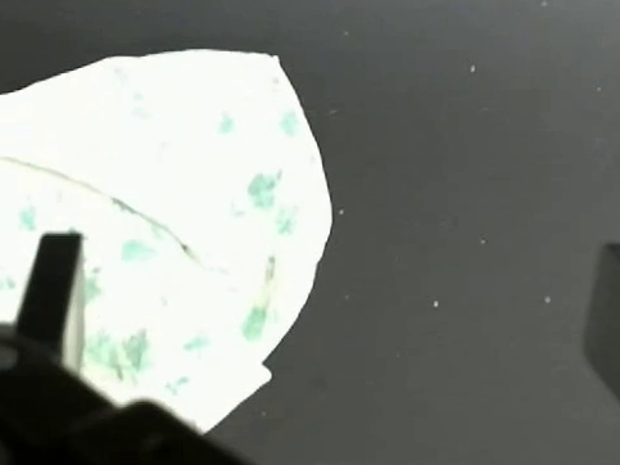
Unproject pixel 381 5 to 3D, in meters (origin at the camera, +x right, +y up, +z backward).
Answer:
(0.026, 0.083, -0.346)

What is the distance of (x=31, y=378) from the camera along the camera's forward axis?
0.357ft

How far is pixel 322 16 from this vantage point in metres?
0.342

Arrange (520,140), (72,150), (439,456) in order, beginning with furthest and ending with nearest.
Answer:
1. (439,456)
2. (520,140)
3. (72,150)

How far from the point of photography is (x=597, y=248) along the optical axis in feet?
1.308

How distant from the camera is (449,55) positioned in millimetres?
358

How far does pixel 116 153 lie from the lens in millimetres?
335

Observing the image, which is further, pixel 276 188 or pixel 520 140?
pixel 520 140

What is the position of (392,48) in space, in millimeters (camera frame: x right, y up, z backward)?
(30, 68, -352)

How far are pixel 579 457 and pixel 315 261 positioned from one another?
0.157 meters

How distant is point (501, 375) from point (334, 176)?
11.5cm

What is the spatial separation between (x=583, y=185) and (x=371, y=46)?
0.339 feet

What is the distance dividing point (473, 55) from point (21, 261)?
0.182 m

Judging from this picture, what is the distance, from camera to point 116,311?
32.7cm

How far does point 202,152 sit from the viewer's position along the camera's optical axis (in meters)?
0.347

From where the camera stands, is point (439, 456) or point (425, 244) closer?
point (425, 244)

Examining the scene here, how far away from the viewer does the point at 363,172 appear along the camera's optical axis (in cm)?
36.7

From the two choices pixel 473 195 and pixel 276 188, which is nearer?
pixel 276 188

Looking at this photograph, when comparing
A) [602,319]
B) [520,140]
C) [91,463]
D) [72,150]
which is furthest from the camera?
[520,140]

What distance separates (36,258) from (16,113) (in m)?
0.198

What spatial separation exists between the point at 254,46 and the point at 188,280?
3.49 inches

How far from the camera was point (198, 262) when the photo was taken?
34.9 centimetres

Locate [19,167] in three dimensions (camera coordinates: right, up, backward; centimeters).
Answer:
(-10.3, 2.3, -32.4)
